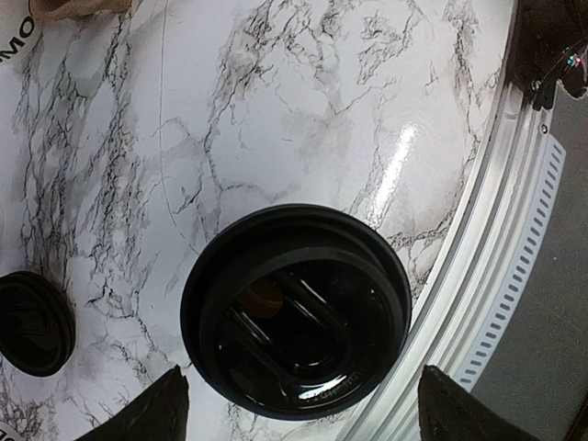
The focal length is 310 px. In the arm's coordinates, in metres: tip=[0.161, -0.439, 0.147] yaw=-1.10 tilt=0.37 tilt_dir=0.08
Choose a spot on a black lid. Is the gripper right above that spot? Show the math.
Black lid: at (295, 312)
Spot straight below the gripper: (300, 379)
Error right in the picture ≈ -0.001 m
Error up in the picture ≈ 0.025 m
Picture right, in the arm's axes = (cos(yaw), sin(yaw)) = (cos(-1.10), sin(-1.10)) = (0.454, -0.891)
Picture up, in the arm's axes = (-sin(yaw), cos(yaw)) = (0.891, 0.454)
Move = error right * picture right + error up * picture up = -0.001 * (0.454, -0.891) + 0.025 * (0.891, 0.454) = (0.022, 0.012) m
New position = tip + move = (0.161, -0.439) + (0.022, 0.012) = (0.183, -0.427) m
Distance to move = sqrt(0.022^2 + 0.012^2) = 0.025 m
Lined up (within 0.02 m)? 0.025 >= 0.02, so no
